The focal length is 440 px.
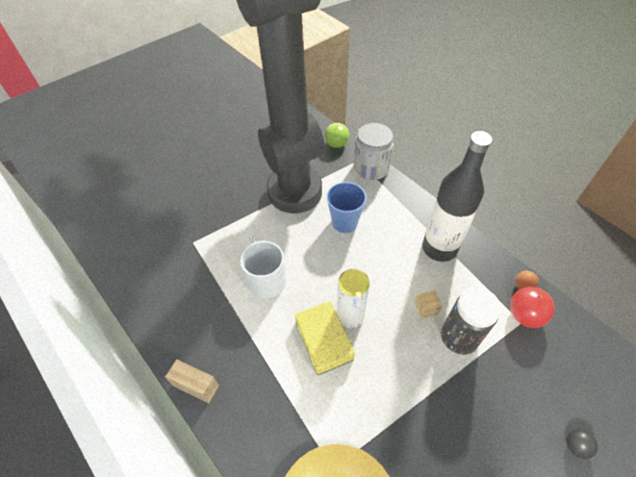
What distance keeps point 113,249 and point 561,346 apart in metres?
0.90

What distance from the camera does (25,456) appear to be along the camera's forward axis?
140.3 centimetres

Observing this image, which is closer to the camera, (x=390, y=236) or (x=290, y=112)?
(x=290, y=112)

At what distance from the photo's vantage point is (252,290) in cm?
84.6

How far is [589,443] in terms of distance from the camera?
658 mm

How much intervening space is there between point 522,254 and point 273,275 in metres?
1.38

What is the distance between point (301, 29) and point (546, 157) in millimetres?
1856

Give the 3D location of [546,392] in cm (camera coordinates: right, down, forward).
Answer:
(39.3, 26.6, 74.4)

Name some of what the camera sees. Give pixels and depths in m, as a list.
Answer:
- ball (526, 280): 0.827 m
- block (192, 381): 0.717 m
- bottle (456, 203): 0.749 m

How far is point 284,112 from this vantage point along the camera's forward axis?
780 millimetres

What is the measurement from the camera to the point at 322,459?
67.9 centimetres

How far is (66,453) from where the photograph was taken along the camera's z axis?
4.610 ft

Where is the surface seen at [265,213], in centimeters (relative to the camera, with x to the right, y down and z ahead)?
(-11.7, -5.5, 97.5)

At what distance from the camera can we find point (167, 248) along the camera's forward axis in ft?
3.04

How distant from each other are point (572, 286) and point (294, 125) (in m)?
1.46

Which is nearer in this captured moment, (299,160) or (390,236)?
(299,160)

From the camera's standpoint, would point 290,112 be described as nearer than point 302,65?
No

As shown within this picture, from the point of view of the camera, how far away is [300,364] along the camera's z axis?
77.8 centimetres
